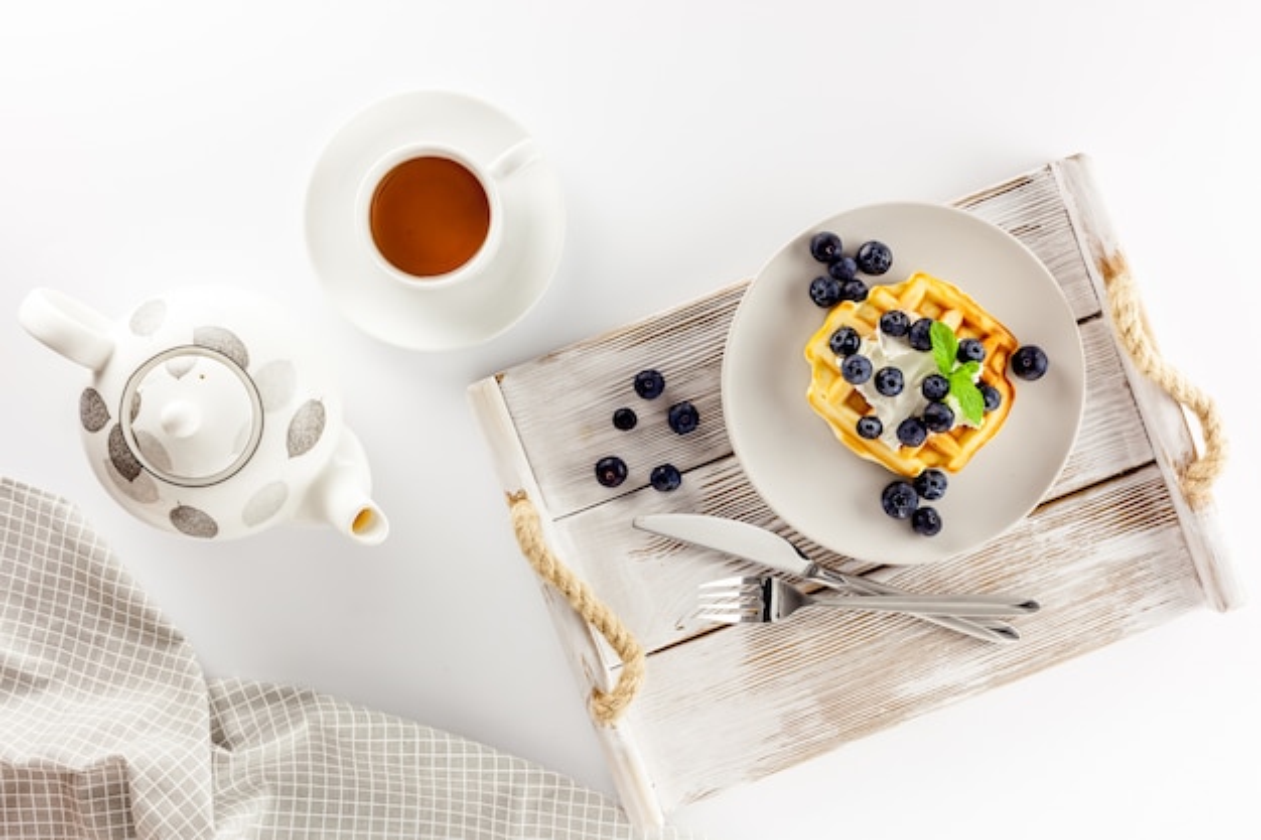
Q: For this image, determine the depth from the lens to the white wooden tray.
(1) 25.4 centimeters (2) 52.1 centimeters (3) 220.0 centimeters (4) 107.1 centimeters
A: (4) 107.1 centimeters
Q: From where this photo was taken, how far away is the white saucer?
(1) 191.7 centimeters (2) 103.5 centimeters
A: (2) 103.5 centimeters
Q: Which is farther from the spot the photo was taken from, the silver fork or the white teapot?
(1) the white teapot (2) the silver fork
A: (2) the silver fork
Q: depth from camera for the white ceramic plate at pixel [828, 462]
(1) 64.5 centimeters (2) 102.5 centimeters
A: (2) 102.5 centimeters
